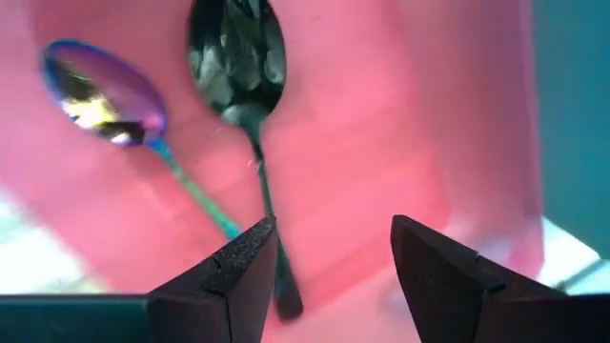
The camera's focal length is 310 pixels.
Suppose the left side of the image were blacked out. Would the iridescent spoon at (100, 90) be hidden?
yes
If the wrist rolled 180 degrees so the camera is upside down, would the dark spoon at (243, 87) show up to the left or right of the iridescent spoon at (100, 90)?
left
